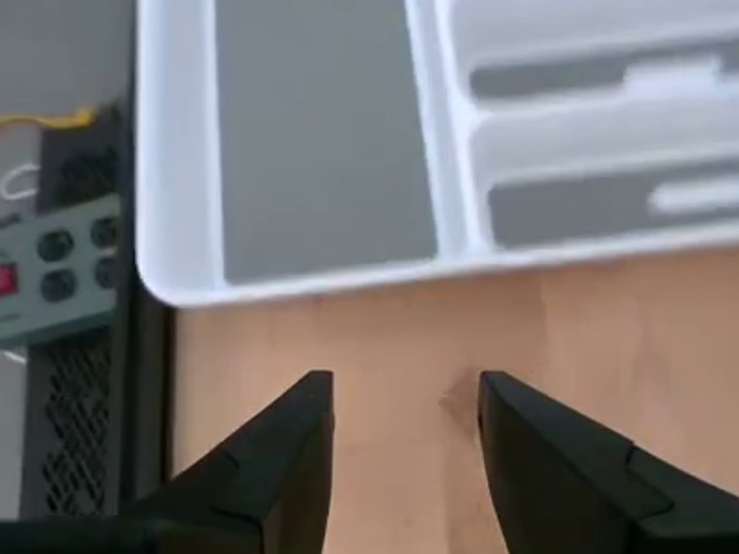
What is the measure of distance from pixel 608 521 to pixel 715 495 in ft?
0.037

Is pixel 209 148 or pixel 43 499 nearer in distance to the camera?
pixel 209 148

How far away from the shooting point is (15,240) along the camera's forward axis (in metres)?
0.548

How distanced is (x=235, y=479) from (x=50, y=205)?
620 mm

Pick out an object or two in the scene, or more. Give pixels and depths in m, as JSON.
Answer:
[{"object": "power strip", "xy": [52, 274], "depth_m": 0.536}]

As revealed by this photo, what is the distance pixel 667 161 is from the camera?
0.849ft

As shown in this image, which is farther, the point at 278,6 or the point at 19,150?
the point at 19,150

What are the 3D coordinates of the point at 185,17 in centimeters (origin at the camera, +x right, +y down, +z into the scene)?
(-8.6, -12.1, 28.1)

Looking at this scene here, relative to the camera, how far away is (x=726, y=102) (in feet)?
0.859

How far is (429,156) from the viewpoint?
269mm

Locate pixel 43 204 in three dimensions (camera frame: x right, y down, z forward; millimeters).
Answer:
(-328, -73, 597)

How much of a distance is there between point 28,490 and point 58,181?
300 millimetres

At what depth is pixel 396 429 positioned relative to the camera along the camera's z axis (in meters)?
0.242

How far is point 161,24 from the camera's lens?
0.262 metres

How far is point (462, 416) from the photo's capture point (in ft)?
0.792

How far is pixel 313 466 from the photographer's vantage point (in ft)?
0.259

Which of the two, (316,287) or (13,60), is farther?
(13,60)

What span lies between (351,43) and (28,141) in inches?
49.08
